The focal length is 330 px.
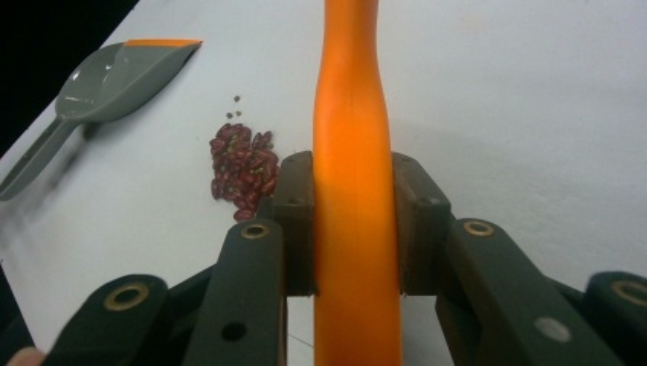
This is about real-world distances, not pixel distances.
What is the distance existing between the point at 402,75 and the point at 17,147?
550mm

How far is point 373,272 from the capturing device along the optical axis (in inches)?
3.24

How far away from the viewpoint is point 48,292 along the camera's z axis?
0.948ft

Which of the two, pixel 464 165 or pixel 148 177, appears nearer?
pixel 464 165

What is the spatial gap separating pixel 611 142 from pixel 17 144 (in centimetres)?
66.4

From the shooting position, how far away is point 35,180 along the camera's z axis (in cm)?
40.4

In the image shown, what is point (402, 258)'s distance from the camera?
0.273 ft

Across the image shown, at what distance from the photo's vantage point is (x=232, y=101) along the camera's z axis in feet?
0.981

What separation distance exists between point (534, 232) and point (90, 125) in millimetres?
472

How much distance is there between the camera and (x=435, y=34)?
231 millimetres

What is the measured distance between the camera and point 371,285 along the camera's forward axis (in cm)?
8.2

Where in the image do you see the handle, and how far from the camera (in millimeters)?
(354, 115), 79 millimeters

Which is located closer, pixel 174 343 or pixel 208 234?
pixel 174 343

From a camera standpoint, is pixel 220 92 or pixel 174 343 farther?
pixel 220 92

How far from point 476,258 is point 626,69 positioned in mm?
174

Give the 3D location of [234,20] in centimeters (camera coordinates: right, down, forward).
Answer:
(-9.9, -18.4, 37.0)

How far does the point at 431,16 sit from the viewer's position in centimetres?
24.1

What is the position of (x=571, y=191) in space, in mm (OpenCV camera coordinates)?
(114, 3, 151)
